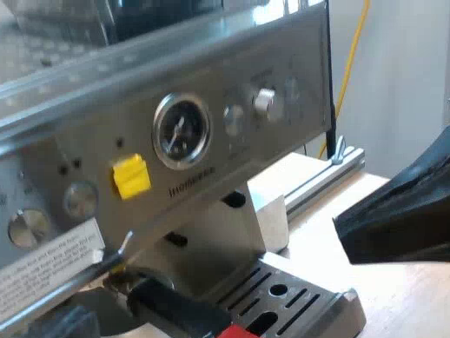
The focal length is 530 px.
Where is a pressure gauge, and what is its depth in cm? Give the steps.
Pixel: (181, 122)
Edges: (181, 95), (181, 169)
Size in the image = 169 − 95 = 74 px
Physical size ≈ 4.4 cm
Depth = focal length × physical size ÷ size in the image = 530 × 4.4 ÷ 74 = 31.5 cm
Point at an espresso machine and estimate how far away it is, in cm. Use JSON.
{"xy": [128, 141], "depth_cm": 28.5}
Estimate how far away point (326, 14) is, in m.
0.394
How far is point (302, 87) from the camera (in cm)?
39.4
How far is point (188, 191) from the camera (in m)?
0.332
